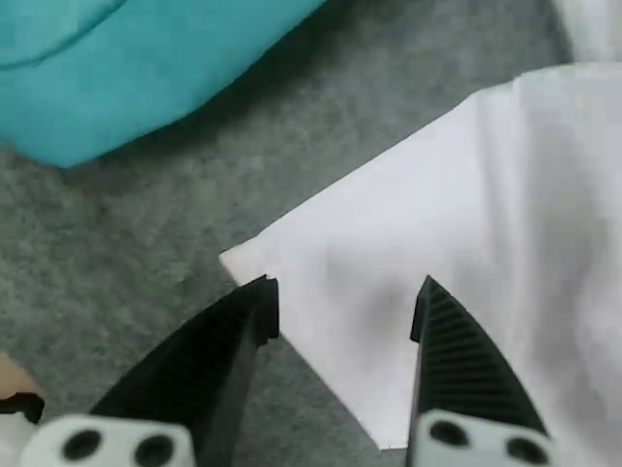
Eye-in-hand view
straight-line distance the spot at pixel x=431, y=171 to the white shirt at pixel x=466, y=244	3.0 centimeters
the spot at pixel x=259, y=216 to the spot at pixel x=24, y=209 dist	7.9 centimeters
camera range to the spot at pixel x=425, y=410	8.0 centimeters
